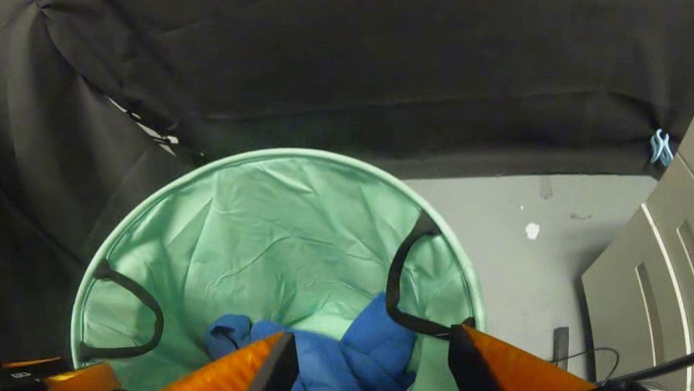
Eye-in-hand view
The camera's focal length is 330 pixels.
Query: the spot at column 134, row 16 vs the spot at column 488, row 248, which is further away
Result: The spot at column 488, row 248.
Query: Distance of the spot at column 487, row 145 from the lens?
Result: Roughly 0.896 m.
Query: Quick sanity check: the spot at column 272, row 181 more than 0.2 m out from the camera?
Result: Yes.
